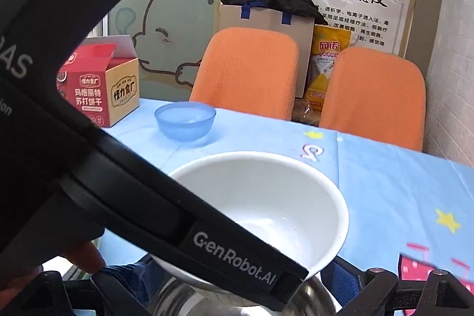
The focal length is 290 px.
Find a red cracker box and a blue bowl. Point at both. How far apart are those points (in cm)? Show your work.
Red cracker box: at (98, 79), depth ~ 44.1 cm
Blue bowl: at (173, 126), depth ~ 42.7 cm
Difference in the image plane ~ 17.9 cm
Depth difference = 44.1 - 42.7 = 1.4 cm
Total distance = sqrt(difference in the image plane**2 + depth difference**2) = sqrt(17.9**2 + 1.4**2) = 18.0 cm
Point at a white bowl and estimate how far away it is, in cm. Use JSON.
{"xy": [279, 198], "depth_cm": 16.5}
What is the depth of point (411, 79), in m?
0.86
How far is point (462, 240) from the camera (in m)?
0.32
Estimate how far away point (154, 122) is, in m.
0.53
